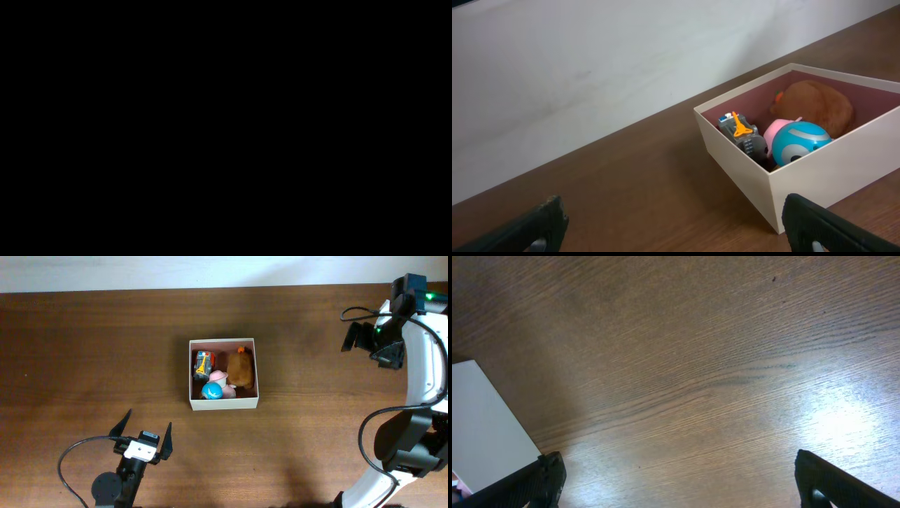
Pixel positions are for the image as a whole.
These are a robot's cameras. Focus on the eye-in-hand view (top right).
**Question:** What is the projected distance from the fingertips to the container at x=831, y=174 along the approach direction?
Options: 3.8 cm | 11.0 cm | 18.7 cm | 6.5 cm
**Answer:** 11.0 cm

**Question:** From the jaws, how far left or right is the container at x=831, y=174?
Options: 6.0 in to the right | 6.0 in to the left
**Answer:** 6.0 in to the right

